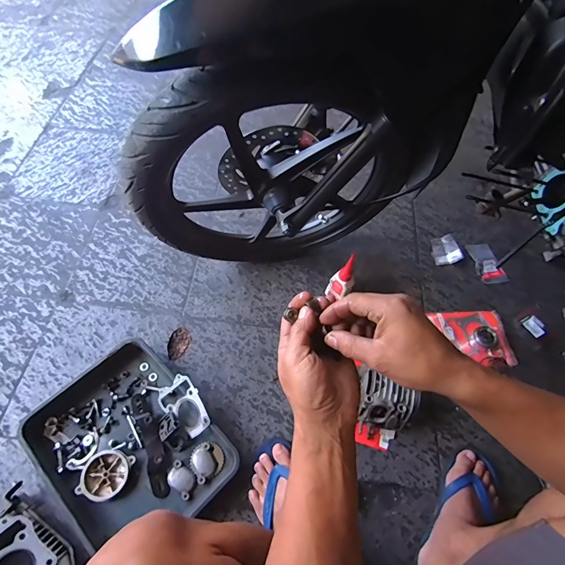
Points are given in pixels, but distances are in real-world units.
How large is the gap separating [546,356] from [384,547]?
1.854 feet

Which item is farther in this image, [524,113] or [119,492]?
[119,492]

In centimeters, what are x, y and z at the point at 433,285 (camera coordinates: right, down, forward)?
(39.4, 0.7, 90.1)

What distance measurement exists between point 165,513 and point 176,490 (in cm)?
36.1

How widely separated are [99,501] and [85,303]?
0.42m

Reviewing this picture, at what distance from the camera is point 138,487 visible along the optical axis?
646 millimetres

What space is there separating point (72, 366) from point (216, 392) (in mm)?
320

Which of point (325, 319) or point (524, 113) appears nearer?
point (325, 319)

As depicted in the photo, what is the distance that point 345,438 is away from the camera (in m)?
0.33

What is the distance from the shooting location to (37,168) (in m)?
1.01

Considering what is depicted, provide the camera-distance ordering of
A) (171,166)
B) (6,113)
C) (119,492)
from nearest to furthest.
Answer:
1. (171,166)
2. (119,492)
3. (6,113)

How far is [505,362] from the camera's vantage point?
2.635 feet

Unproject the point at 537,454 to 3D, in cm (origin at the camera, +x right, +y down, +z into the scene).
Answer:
(23.7, 15.9, 32.0)

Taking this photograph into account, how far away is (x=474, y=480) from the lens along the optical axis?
652 mm

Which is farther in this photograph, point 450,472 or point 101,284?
point 101,284

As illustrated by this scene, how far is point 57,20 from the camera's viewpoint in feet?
4.57

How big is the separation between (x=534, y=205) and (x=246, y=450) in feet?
2.47

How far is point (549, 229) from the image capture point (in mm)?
657

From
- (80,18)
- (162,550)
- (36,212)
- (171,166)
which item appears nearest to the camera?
(162,550)

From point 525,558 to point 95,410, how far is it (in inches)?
28.97

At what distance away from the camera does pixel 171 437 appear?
679mm

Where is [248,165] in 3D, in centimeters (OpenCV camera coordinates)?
(-6.1, -20.6, 60.6)

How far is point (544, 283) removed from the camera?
91.3cm
